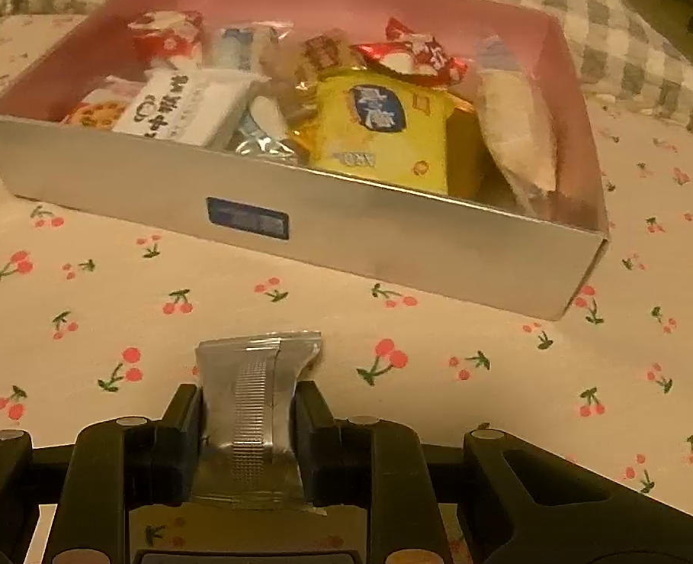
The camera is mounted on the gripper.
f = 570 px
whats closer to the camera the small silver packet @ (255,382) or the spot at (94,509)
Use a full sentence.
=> Of the small silver packet @ (255,382) and the spot at (94,509), the one in front from the camera's view is the spot at (94,509).
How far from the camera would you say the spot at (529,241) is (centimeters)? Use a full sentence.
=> The range from the camera to the spot at (529,241) is 18.6 cm.
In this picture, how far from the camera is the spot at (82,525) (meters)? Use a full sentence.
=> In this image, the depth of the spot at (82,525) is roughly 0.061 m.
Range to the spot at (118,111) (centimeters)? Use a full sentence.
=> In camera coordinates, the spot at (118,111) has a depth of 25.6 cm.
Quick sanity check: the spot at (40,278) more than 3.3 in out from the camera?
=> yes
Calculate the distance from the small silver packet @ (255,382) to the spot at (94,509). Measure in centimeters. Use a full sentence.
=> The actual distance between the small silver packet @ (255,382) and the spot at (94,509) is close to 6.7 cm.
